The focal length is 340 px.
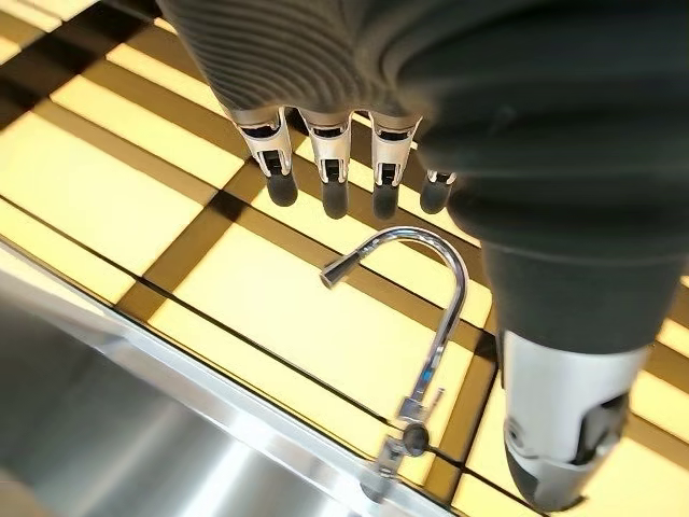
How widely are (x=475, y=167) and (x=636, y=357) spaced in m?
0.052

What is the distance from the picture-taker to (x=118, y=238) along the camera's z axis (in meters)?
0.689

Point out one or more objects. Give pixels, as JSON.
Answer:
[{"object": "chrome faucet", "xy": [450, 317]}]

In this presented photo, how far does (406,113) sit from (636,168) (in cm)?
5.9

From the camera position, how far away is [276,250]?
70.1cm

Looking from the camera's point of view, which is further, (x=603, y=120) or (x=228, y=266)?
(x=228, y=266)

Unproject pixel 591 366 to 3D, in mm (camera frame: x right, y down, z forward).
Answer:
(50, 19, 71)

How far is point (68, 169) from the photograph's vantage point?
73.0cm

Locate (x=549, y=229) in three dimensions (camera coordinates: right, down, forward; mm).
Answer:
(35, -9, 60)

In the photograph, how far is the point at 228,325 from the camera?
2.126 feet

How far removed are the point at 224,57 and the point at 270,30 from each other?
0.017 metres

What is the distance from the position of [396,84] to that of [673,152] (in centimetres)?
4.8

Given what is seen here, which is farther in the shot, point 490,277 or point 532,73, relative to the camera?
point 490,277

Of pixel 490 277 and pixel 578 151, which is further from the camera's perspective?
pixel 490 277

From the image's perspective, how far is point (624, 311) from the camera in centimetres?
6.4

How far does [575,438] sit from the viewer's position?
7.9cm

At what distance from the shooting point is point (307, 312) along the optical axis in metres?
0.657

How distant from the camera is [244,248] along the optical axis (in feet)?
2.308
